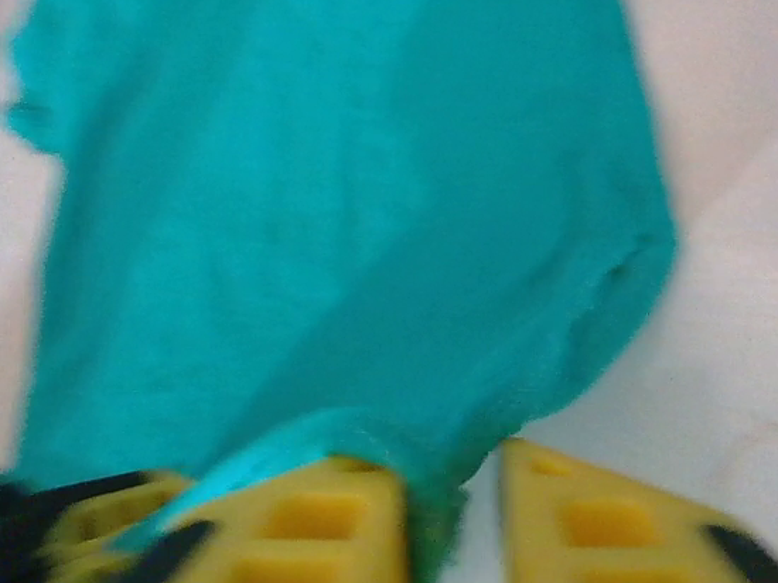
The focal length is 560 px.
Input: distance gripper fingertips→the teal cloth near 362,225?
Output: 8.7 in
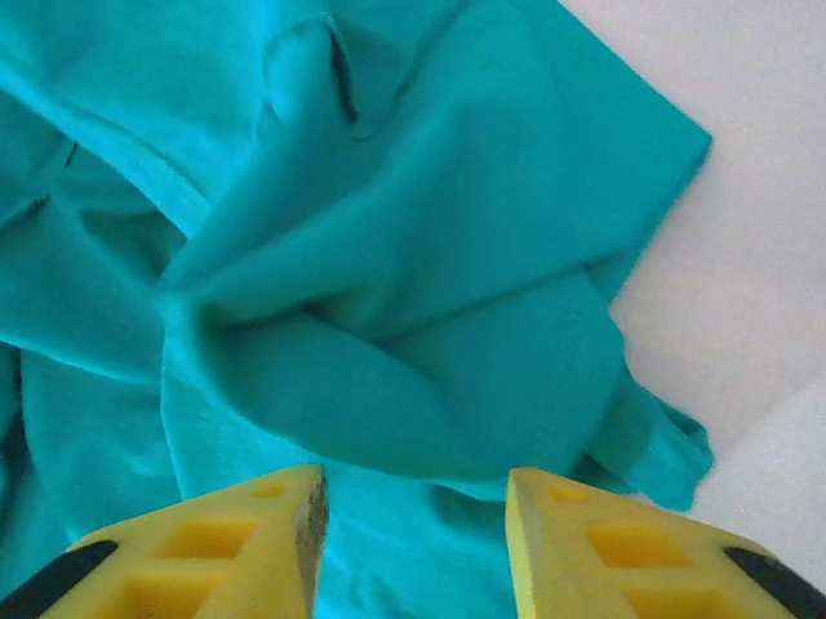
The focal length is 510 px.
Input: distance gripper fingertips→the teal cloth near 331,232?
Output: 2.6 in
